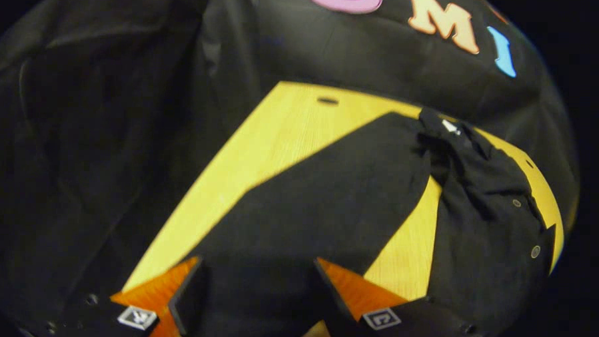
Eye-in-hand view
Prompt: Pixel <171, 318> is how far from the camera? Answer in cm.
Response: 5.5 cm

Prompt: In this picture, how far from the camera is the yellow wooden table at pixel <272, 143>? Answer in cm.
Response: 27.5 cm

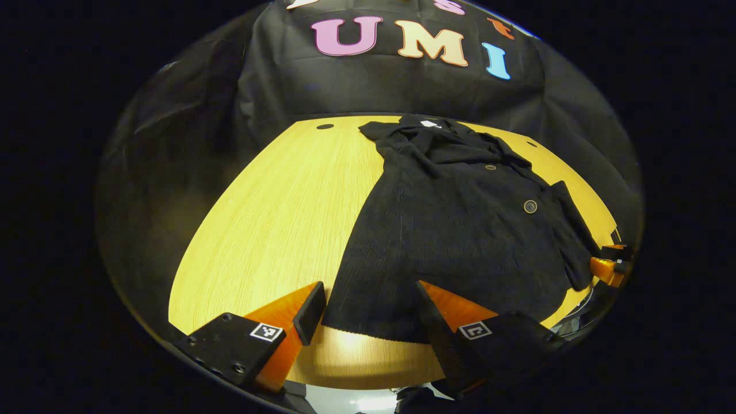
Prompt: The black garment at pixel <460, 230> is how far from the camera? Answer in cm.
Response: 17.8 cm

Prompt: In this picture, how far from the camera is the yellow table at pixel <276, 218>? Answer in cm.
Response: 20.2 cm

